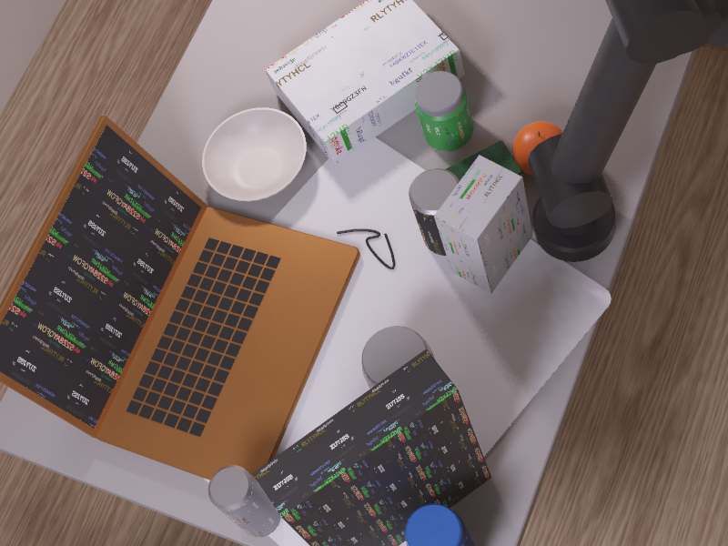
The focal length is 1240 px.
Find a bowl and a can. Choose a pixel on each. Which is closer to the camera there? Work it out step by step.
Bowl: at (254, 154), depth ≈ 176.3 cm
Can: at (243, 500), depth ≈ 140.4 cm
Compare the depths: 140.4 < 176.3
Closer to the camera: can
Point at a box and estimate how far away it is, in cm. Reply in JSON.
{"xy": [484, 223], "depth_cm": 146.8}
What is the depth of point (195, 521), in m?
1.548
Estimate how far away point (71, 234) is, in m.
1.552
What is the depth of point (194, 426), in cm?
158.7
